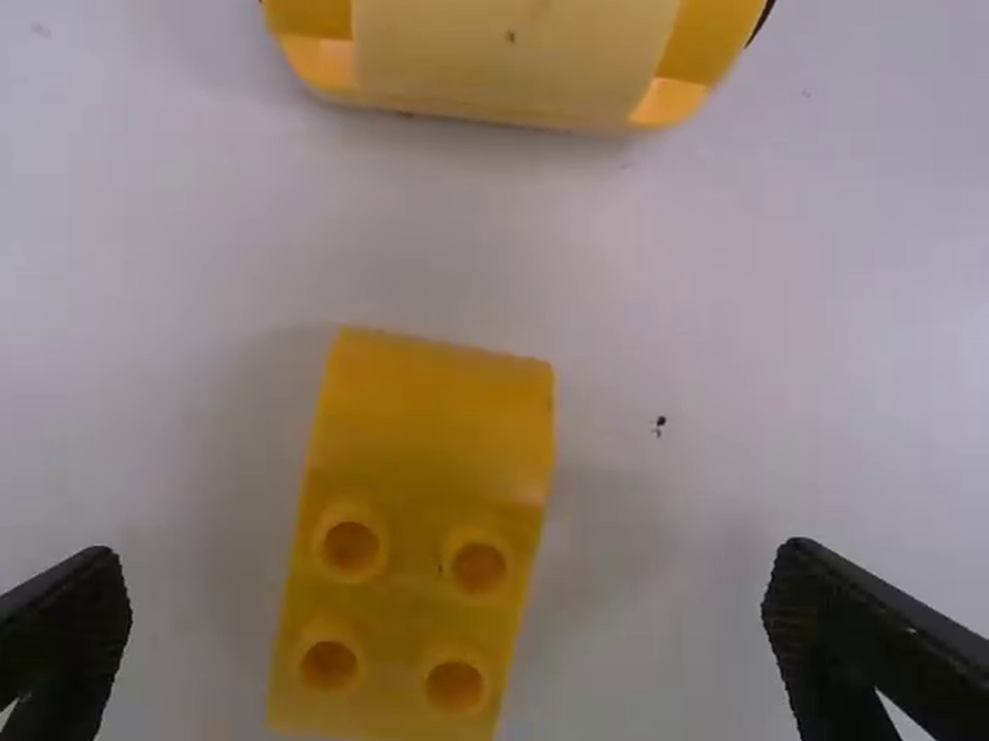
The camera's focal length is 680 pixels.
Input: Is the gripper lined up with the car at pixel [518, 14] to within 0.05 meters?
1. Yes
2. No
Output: 2.
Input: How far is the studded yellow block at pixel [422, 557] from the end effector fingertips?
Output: 0.012 meters
